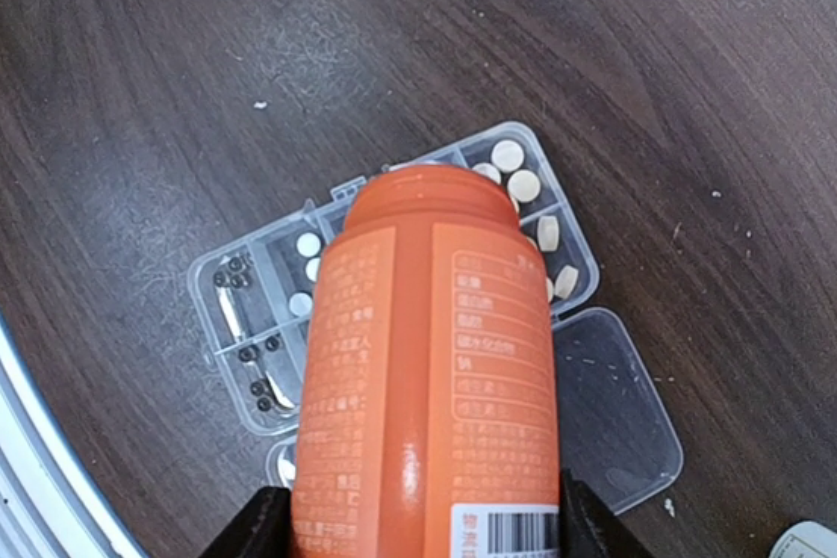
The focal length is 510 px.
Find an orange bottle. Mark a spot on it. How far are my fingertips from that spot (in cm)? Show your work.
Where the fingertips would meet: at (421, 511), depth ~ 9.2 cm
Orange bottle: at (427, 483), depth ~ 6.9 cm
Ahead = object depth - fingertip depth = 6.9 - 9.2 = -2.3 cm
Right of the fingertips ~ 0.1 cm
Down from the fingertips ~ -1.9 cm
Total distance = sqrt(ahead**2 + right**2 + down**2) = sqrt((-2.3)**2 + 0.1**2 + (-1.9)**2) = 3.0 cm
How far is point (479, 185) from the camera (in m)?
0.108
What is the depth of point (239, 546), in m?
0.068
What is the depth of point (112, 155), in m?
0.186
